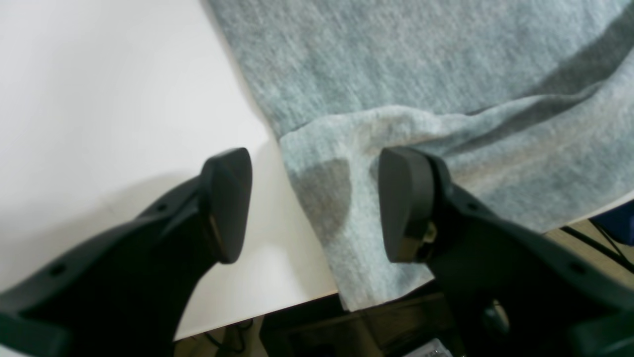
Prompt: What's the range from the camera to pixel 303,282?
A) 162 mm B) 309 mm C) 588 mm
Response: A

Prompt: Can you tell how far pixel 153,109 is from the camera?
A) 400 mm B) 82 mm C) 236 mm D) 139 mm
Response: D

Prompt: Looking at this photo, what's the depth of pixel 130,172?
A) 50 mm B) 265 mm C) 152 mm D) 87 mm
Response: C

